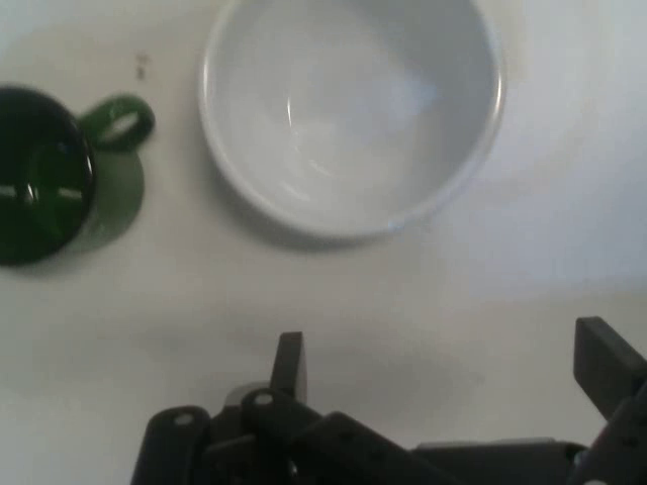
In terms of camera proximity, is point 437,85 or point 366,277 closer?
point 437,85

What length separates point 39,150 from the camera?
34.6 cm

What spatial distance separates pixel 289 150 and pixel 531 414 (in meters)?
0.20

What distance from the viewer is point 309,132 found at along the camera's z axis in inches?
14.03

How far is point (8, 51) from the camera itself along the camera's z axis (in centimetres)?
37.2

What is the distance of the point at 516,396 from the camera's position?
13.75 inches

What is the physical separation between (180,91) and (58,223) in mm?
104

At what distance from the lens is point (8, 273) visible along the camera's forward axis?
37.7 cm

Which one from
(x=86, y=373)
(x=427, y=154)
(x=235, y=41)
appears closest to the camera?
(x=235, y=41)

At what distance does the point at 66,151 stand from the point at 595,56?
29.9 centimetres

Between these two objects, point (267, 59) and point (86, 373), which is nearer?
point (267, 59)

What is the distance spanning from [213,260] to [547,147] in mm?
201

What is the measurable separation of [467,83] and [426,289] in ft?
0.39

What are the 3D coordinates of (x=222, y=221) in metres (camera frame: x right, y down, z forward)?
(-0.060, -0.012, 0.362)

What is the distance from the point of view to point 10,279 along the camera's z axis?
37.7 centimetres

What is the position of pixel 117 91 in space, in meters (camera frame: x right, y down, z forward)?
(-0.123, -0.089, 0.366)

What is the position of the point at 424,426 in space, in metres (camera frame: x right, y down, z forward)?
(0.057, 0.107, 0.354)

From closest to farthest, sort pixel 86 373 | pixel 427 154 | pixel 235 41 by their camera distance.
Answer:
pixel 235 41 → pixel 427 154 → pixel 86 373

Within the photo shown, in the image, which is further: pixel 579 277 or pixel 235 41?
pixel 579 277

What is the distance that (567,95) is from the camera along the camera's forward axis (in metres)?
0.34

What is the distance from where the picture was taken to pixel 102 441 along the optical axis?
371 millimetres

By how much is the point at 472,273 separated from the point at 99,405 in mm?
235

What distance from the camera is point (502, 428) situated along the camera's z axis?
35.0 centimetres
